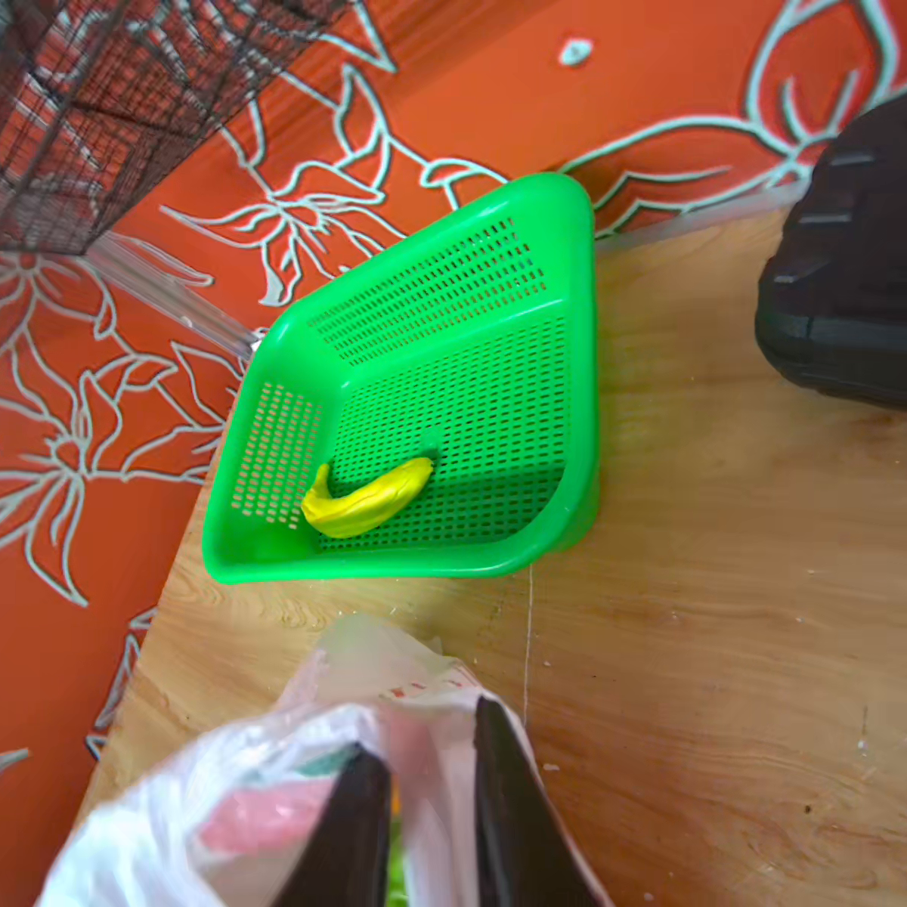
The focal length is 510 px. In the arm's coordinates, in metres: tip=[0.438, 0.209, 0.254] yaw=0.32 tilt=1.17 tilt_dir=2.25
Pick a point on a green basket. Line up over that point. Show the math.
Green basket: pixel (438, 357)
Spot straight below the gripper: (735, 763)
Offset right in the picture ≈ -0.162 m
Offset up in the picture ≈ 0.319 m
Picture right, in the arm's axes = (cos(yaw), sin(yaw)) = (cos(0.32), sin(0.32)) = (0.949, 0.315)
Picture up, in the arm's axes = (-sin(yaw), cos(yaw)) = (-0.315, 0.949)
Move = offset right · picture right + offset up · picture up = -0.162 · (0.949, 0.315) + 0.319 · (-0.315, 0.949) = (-0.254, 0.252) m
Goal = tip + move = (0.438, 0.209) + (-0.254, 0.252) = (0.184, 0.461) m
Distance to move = √((-0.254)² + 0.252²) = 0.358 m
Lined up already (within 0.02 m)? 0.358 ≥ 0.02, so no
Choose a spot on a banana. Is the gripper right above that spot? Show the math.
Banana: pixel (353, 515)
Spot straight below the gripper: (735, 763)
Offset right in the picture ≈ -0.241 m
Offset up in the picture ≈ 0.179 m
Picture right, in the arm's axes = (cos(yaw), sin(yaw)) = (cos(0.32), sin(0.32)) = (0.949, 0.315)
Picture up, in the arm's axes = (-sin(yaw), cos(yaw)) = (-0.315, 0.949)
Move = offset right · picture right + offset up · picture up = -0.241 · (0.949, 0.315) + 0.179 · (-0.315, 0.949) = (-0.285, 0.094) m
Goal = tip + move = (0.438, 0.209) + (-0.285, 0.094) = (0.153, 0.303) m
Distance to move = √((-0.285)² + 0.094²) = 0.300 m
Lined up (within 0.02 m)? 0.300 ≥ 0.02, so no
